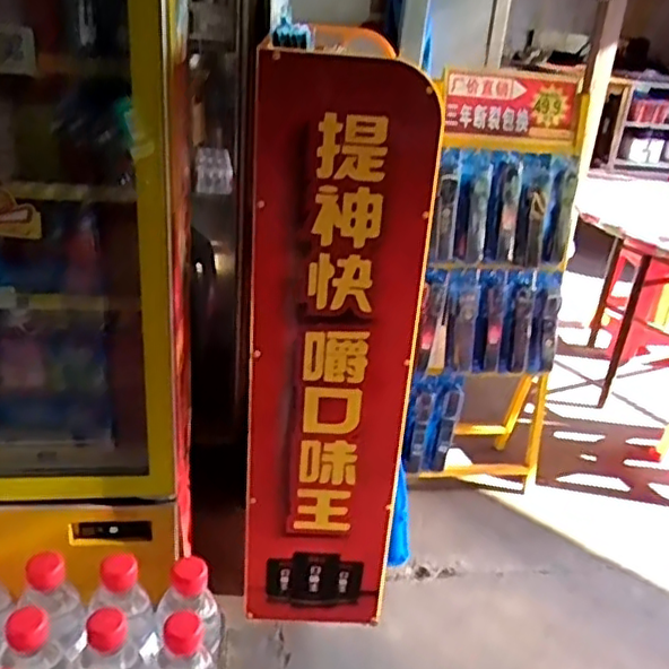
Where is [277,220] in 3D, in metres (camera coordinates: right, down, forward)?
(-0.099, -0.197, 1.246)

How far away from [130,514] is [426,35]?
1605mm

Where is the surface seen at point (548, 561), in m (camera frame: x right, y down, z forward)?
(0.656, 0.694, 2.196)

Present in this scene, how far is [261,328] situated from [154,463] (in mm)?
421

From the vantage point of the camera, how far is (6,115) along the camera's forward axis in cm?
136.3

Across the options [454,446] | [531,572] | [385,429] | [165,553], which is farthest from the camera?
[454,446]

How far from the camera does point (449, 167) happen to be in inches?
98.55

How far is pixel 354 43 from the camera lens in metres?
2.526

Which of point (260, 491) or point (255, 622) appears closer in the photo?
point (260, 491)

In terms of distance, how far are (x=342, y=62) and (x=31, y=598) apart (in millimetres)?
907

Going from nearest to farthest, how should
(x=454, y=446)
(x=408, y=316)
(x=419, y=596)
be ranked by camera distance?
(x=408, y=316), (x=419, y=596), (x=454, y=446)

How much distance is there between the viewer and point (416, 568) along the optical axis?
6.742 ft

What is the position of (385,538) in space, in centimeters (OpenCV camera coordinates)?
(11.6, 45.9, 161.1)

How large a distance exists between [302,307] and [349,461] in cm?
35.3

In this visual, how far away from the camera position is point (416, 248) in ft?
4.156

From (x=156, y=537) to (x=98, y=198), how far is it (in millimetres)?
990

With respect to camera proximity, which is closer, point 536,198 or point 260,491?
point 260,491

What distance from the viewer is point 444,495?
2437 millimetres

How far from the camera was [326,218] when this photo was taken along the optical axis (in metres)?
1.264

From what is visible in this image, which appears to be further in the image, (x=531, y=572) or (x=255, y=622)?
(x=531, y=572)

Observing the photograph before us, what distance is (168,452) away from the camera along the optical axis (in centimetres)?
152.6

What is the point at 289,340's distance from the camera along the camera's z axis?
4.424 feet

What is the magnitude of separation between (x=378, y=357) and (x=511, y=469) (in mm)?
1497
